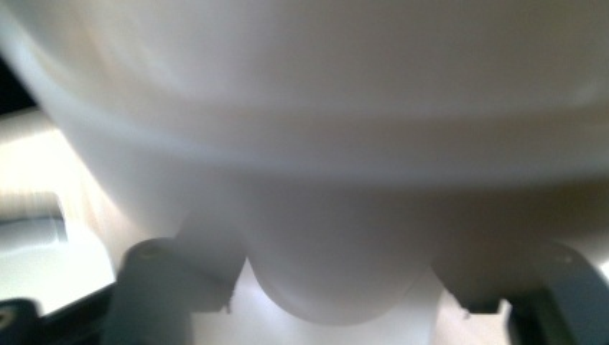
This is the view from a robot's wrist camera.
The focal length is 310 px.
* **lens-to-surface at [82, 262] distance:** 19cm
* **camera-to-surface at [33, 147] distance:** 31cm
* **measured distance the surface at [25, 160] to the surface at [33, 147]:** 2cm
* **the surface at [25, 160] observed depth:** 29cm
